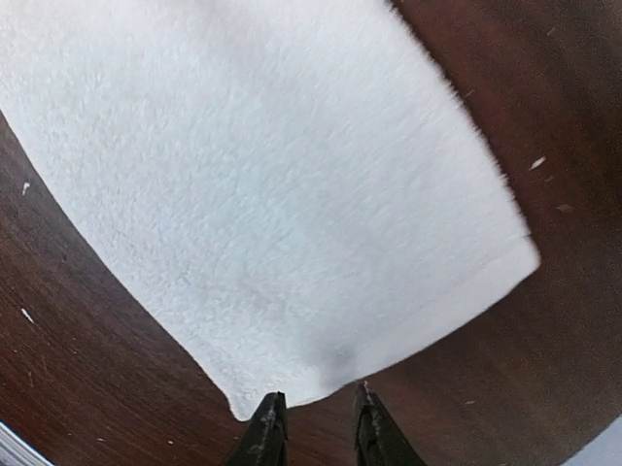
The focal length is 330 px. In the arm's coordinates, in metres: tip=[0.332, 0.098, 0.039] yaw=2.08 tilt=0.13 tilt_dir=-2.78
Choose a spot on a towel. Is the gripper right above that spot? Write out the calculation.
Towel: at (270, 164)
Going straight down, the gripper lands at: (319, 348)
Error right in the image ~ -0.013 m
Error up in the image ~ 0.070 m
Image right, in the arm's axes = (cos(yaw), sin(yaw)) = (cos(2.08), sin(2.08)) = (-0.487, 0.873)
Image up, in the arm's axes = (-sin(yaw), cos(yaw)) = (-0.873, -0.487)
Move = error right * image right + error up * image up = -0.013 * (-0.487, 0.873) + 0.070 * (-0.873, -0.487) = (-0.055, -0.045) m
Target = tip + move = (0.332, 0.098) + (-0.055, -0.045) = (0.277, 0.053) m
Length of the move = sqrt((-0.055)**2 + (-0.045)**2) = 0.071 m
Lined up (within 0.02 m)? 0.071 >= 0.02, so no
